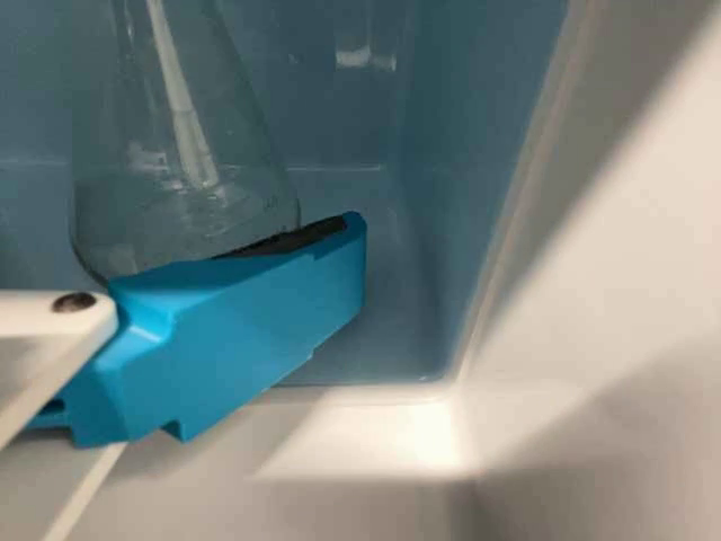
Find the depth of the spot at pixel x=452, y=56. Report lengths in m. 0.151
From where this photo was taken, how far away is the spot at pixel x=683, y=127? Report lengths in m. 0.074
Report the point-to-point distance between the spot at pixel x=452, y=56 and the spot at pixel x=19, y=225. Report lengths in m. 0.166
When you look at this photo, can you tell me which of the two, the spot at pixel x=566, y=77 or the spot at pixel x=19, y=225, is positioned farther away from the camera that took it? spot at pixel x=19, y=225
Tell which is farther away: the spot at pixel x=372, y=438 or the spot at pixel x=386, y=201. spot at pixel x=386, y=201
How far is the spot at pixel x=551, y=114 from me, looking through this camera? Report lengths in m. 0.107
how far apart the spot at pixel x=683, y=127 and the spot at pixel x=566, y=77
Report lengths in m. 0.033
